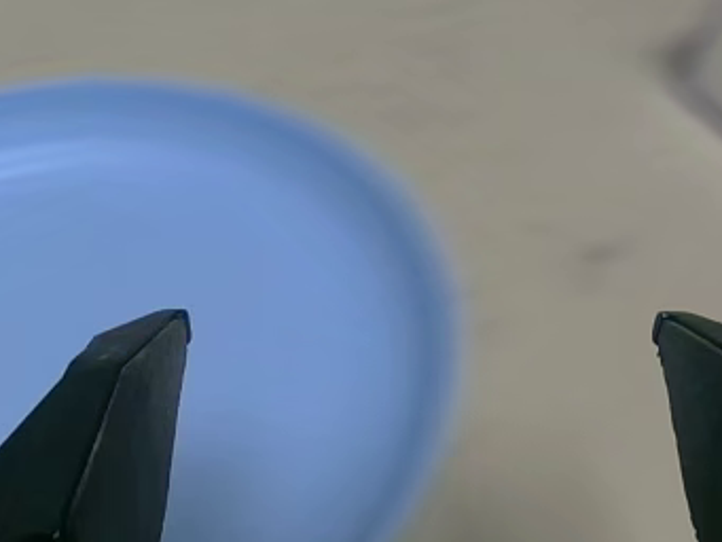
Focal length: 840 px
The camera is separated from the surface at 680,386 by 4.5 in.
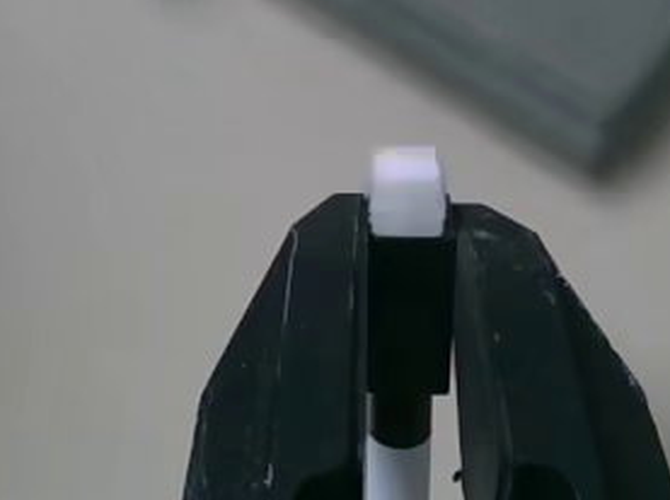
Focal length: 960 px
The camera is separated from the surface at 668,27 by 8.5 in.
